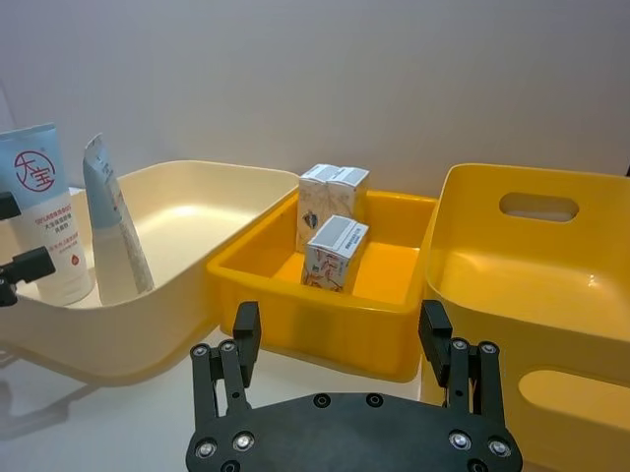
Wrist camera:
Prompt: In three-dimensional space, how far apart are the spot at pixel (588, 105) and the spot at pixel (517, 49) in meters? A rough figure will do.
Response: 0.09 m

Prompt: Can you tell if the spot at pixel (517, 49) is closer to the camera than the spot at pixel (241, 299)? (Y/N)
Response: N

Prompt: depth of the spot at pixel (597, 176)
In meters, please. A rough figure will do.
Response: 0.40 m

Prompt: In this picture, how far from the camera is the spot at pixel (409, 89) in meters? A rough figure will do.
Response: 0.44 m

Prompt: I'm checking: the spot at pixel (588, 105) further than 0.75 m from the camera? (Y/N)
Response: N

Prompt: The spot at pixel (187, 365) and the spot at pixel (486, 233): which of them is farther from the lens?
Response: the spot at pixel (486, 233)

